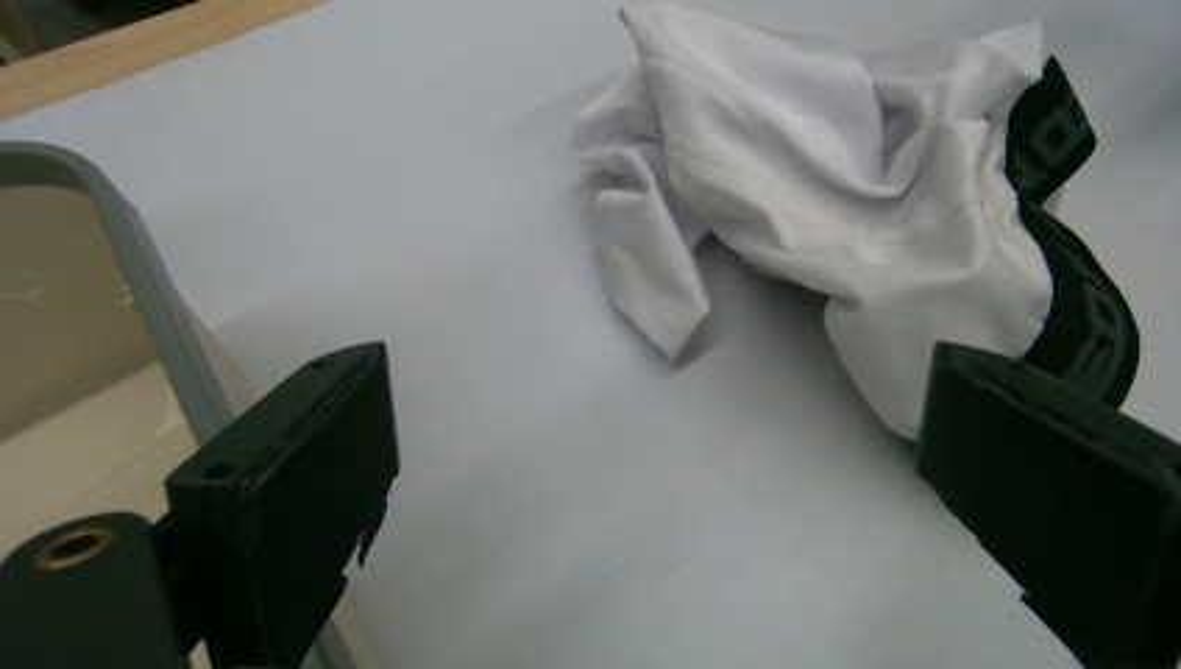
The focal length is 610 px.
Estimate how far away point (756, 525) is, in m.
0.191
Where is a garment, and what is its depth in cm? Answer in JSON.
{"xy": [837, 182], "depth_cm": 18.6}
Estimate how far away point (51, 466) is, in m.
0.199
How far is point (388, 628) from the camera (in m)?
0.175
